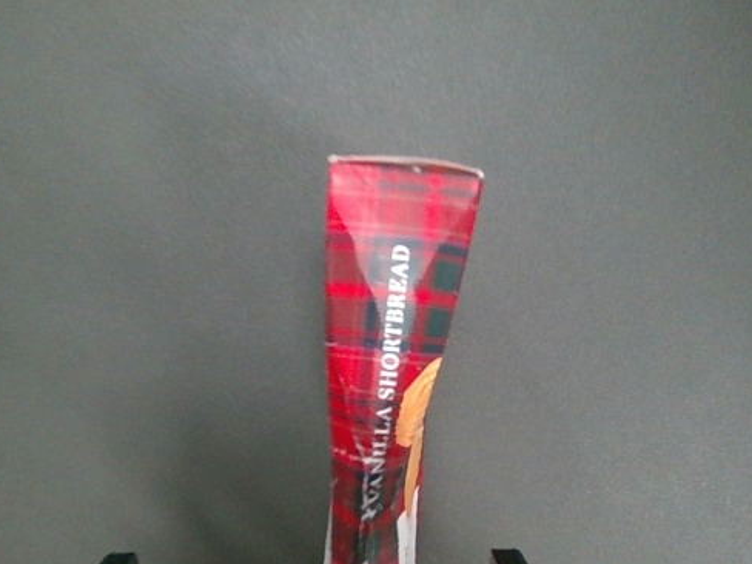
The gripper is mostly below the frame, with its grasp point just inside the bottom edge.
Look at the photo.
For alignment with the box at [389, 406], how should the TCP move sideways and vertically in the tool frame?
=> 2.1 centimeters to the right, then 4.2 centimeters up
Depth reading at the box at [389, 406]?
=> 15.8 centimeters
